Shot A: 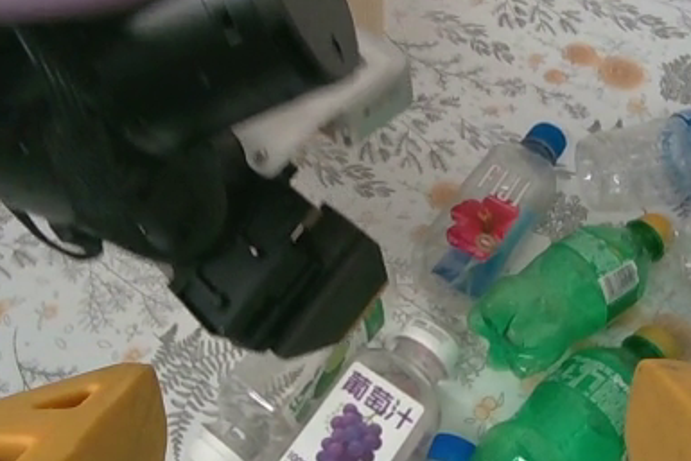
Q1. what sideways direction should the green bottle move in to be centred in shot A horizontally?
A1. left

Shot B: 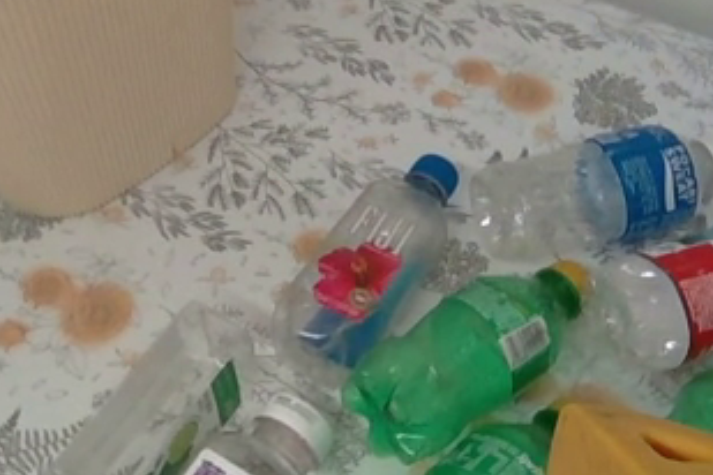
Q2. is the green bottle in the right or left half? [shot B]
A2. right

